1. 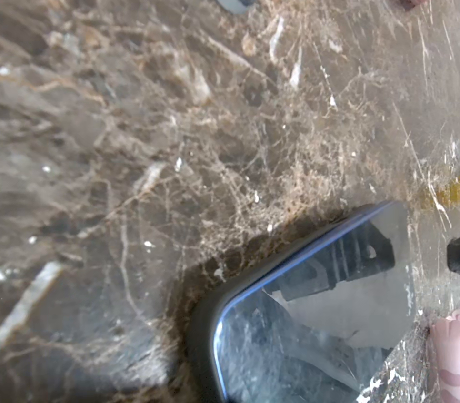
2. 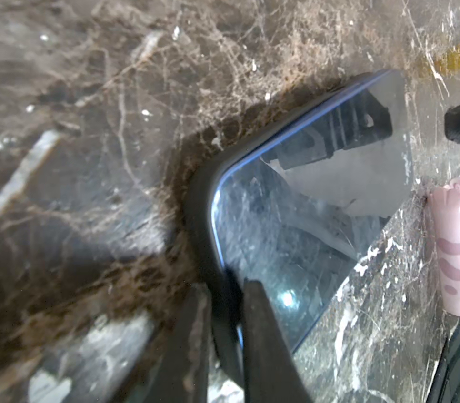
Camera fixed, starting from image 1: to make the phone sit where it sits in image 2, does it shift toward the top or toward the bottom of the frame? toward the top
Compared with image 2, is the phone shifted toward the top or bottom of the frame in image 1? bottom
